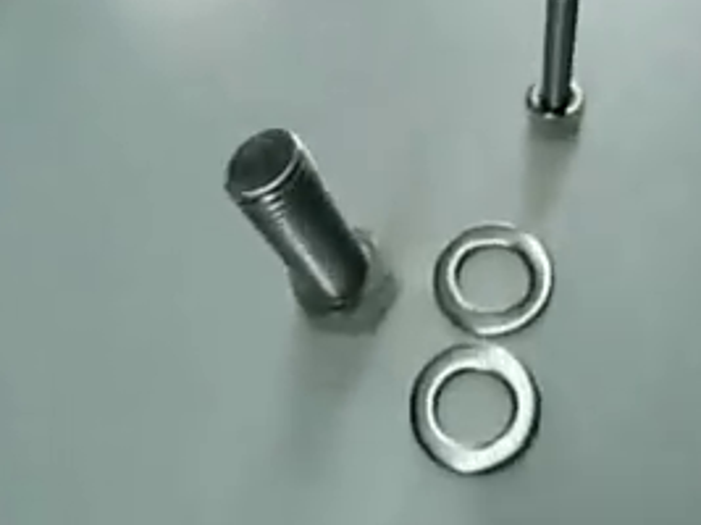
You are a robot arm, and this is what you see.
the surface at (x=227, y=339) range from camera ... 18.6 cm
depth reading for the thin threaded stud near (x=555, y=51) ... 15.0 cm
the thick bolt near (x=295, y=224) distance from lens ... 13.1 cm
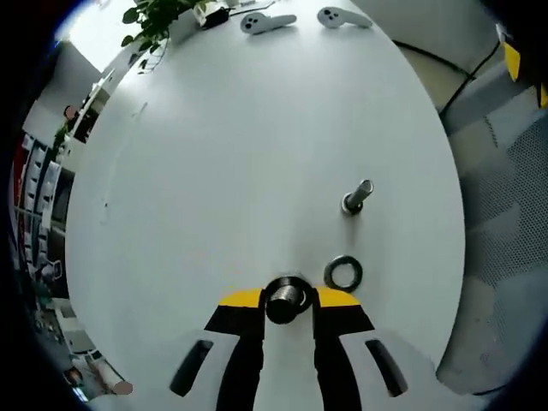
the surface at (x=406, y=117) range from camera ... 17.6 cm
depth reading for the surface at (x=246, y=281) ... 16.6 cm
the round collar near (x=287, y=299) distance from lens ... 9.5 cm
